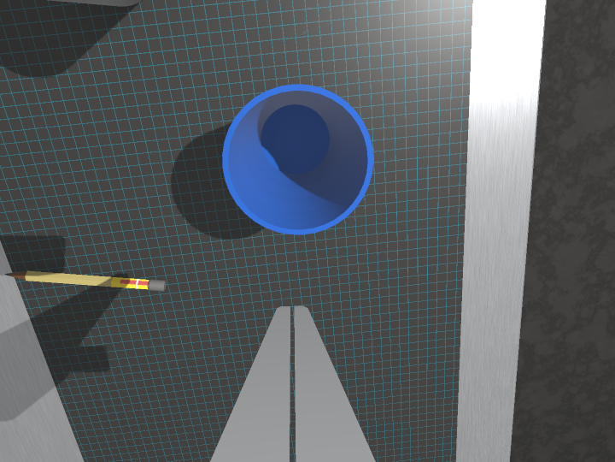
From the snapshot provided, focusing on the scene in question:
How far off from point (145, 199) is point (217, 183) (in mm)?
55

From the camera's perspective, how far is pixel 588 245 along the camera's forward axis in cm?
127.6

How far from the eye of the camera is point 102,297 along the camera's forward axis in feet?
1.115

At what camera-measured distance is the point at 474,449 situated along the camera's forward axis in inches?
16.46

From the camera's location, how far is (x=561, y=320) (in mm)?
1366

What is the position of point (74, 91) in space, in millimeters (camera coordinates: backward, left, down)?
(-285, 158, -95)

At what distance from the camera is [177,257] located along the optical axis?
0.331m

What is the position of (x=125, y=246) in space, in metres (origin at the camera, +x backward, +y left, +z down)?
(-0.326, 0.142, 0.012)

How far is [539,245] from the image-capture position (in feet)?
4.160

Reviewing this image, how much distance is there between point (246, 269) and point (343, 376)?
135mm

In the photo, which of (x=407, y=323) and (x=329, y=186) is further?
(x=407, y=323)

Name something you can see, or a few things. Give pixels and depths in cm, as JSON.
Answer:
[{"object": "pencil", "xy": [90, 280], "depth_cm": 32.5}, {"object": "cup", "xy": [297, 159], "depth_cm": 30.4}]

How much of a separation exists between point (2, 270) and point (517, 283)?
41.8 centimetres

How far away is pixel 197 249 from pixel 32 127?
0.463ft

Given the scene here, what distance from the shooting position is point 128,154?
0.302 meters

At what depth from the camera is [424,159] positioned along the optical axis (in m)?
0.313

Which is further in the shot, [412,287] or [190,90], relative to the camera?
[412,287]

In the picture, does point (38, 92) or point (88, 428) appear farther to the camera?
point (88, 428)
